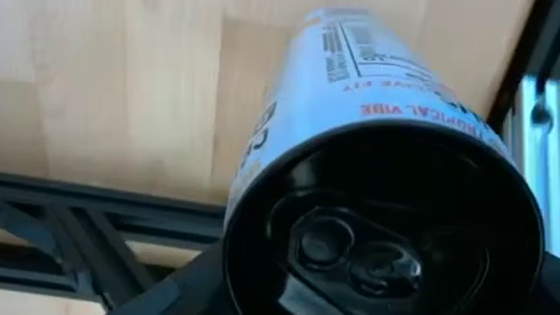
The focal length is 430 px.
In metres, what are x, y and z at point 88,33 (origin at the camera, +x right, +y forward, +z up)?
(-0.094, 0.219, 0.061)

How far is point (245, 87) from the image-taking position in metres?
0.228

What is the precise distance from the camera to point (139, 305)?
0.066m

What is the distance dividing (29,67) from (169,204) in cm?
10.2

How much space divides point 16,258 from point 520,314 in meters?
0.295

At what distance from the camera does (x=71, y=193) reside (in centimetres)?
25.4

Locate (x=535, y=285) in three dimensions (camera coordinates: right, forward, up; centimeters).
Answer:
(4.1, 6.5, -2.0)

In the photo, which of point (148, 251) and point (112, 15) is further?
point (148, 251)

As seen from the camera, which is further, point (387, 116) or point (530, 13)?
point (530, 13)

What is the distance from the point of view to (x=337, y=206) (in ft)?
0.231

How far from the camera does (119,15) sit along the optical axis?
0.213 m

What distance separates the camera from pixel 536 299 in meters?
0.063

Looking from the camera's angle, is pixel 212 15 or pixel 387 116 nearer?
pixel 387 116

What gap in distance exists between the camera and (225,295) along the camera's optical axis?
71 millimetres

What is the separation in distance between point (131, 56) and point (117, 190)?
8.3cm

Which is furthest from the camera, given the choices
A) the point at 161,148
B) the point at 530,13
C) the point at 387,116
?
the point at 161,148

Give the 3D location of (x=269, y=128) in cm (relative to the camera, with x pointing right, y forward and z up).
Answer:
(-0.2, 7.6, 0.5)

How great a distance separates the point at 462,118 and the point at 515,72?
0.587 ft

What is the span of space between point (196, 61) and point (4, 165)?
13.5 cm

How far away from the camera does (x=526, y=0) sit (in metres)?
0.198

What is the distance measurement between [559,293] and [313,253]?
0.129 feet

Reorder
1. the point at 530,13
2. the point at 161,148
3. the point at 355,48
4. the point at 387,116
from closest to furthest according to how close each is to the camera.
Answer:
the point at 387,116, the point at 355,48, the point at 530,13, the point at 161,148

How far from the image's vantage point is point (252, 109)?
23.4 centimetres
